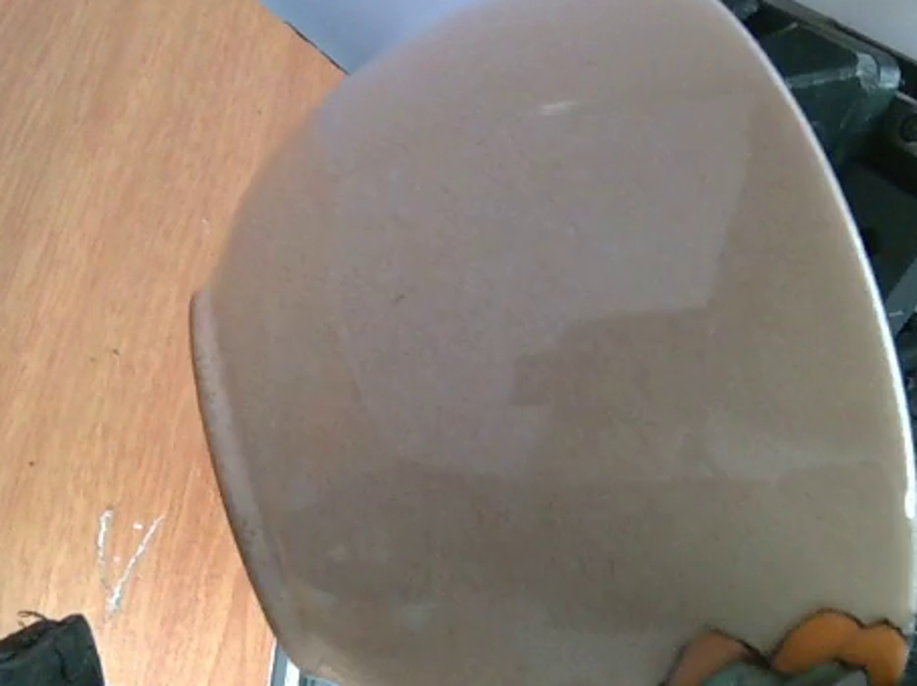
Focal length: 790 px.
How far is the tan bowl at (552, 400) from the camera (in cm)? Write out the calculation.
Physical size ~ 6.5 cm
Opposite edges: (219, 472), (880, 307)
Apparent size = sqrt((880 - 219)**2 + (472 - 307)**2) = 681 px
Distance from the camera = focal length * physical size / apparent size = 790 * 6.5 / 681 = 7.5 cm
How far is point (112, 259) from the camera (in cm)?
35.4
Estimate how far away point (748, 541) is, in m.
0.07
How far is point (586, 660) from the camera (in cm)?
7.6
